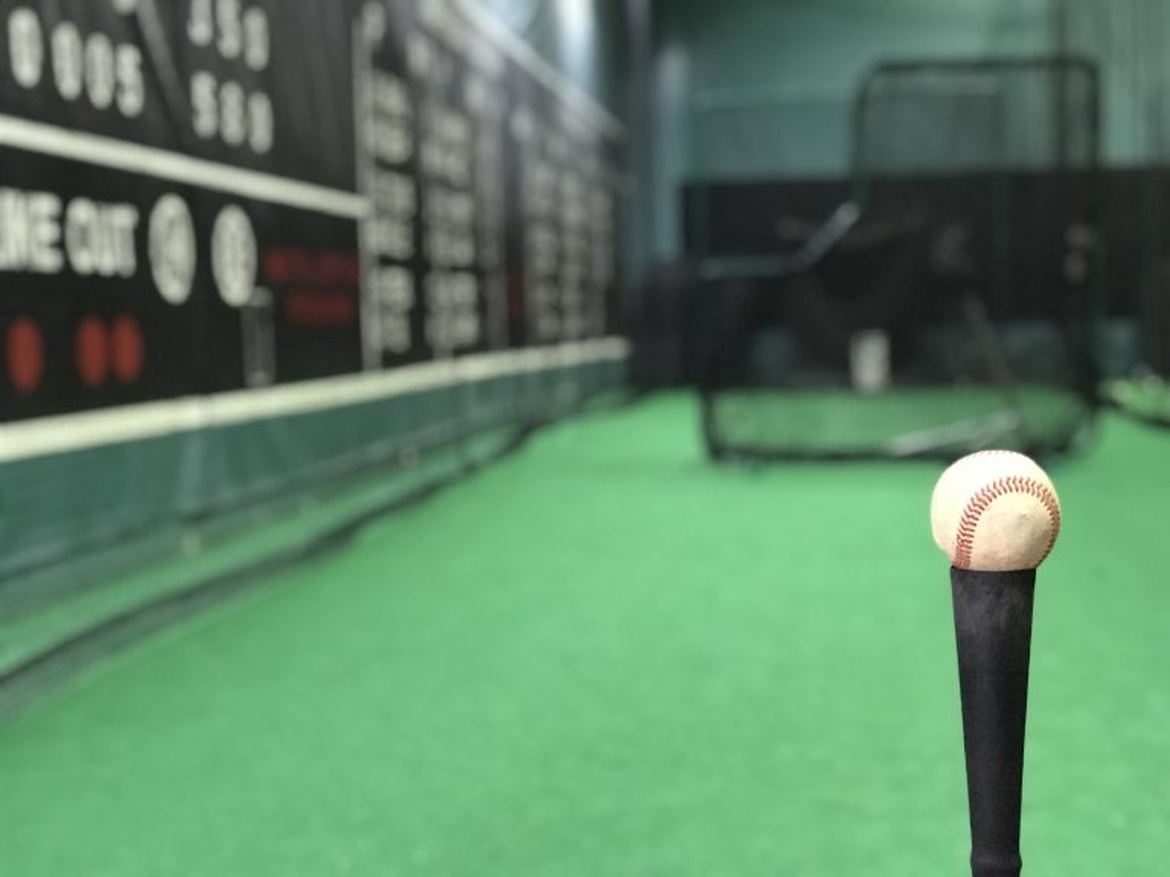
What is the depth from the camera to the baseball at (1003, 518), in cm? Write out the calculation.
Edge pixels: (929, 510), (1060, 510)
True span parallel to the image plane ≈ 8.8 cm
Apparent span = 1060 - 929 = 131 px
Focal length ≈ 1550 px
Distance = focal length * true span / apparent span = 1550 * 8.8 / 131 = 104.1 cm
